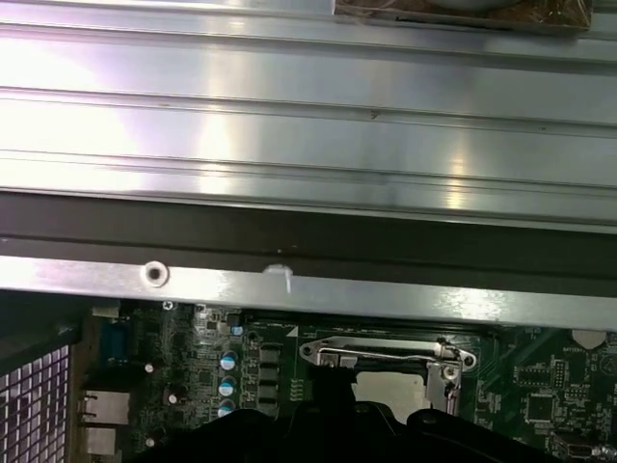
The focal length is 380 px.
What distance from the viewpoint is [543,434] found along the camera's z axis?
0.226 metres

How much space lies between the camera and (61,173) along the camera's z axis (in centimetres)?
24.2

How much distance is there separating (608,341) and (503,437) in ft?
0.593

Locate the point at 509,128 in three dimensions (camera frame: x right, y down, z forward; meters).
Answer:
(0.133, -0.071, 0.249)

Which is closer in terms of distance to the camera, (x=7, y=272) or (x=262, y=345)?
(x=7, y=272)

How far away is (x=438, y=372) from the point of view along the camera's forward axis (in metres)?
0.219

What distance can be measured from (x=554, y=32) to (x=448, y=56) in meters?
0.068

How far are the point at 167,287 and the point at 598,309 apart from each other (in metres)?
0.083

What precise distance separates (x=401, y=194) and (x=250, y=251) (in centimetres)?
19.7

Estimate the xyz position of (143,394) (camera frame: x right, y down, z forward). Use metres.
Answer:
(-0.094, 0.091, 0.216)

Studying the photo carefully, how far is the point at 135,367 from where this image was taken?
0.727ft

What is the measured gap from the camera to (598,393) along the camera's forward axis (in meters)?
0.226

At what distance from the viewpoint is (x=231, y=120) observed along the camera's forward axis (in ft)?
0.810

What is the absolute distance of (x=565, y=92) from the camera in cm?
24.6

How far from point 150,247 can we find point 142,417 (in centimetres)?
19.8

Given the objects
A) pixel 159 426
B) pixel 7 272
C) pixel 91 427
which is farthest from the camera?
pixel 159 426

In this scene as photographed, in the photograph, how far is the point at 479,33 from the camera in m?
0.245

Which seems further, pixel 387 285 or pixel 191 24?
pixel 191 24

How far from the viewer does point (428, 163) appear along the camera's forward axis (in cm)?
25.1

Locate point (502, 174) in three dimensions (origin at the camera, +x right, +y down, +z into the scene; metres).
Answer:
(0.129, -0.041, 0.251)

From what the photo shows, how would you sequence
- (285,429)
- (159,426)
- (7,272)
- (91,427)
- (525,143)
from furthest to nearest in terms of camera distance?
(525,143) → (159,426) → (91,427) → (285,429) → (7,272)

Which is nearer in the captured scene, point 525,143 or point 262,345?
point 262,345

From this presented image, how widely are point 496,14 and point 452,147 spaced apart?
0.085 meters
